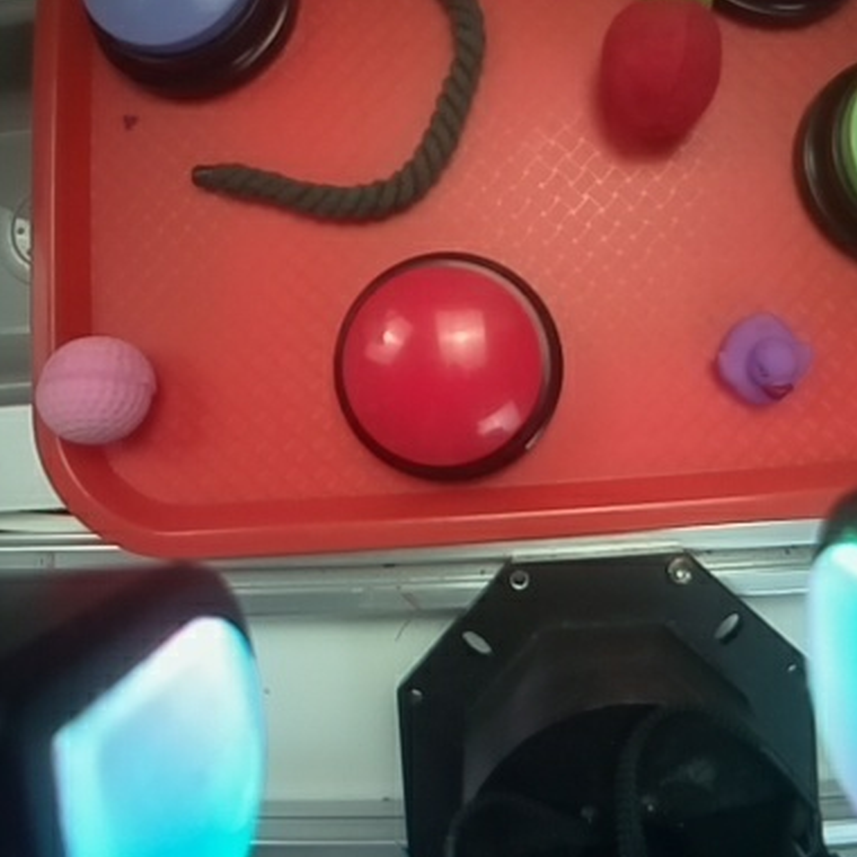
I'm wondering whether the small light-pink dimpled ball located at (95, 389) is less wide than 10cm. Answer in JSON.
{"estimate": true}
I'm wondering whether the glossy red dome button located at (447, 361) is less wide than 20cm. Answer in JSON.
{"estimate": true}
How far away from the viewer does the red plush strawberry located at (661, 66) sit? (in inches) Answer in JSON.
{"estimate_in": 10.2}
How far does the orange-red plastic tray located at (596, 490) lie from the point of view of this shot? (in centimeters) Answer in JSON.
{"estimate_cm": 27.8}
